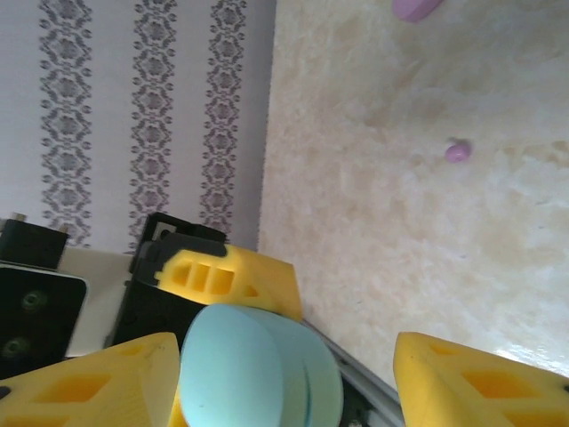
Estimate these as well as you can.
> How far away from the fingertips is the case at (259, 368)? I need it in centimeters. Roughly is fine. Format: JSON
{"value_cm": 1}
